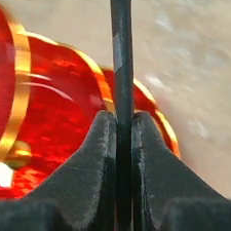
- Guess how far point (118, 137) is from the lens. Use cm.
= 11.9
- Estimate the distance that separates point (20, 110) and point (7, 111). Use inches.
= 0.3
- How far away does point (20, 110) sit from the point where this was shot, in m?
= 0.234
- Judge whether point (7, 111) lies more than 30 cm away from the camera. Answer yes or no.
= No
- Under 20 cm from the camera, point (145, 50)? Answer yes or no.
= No
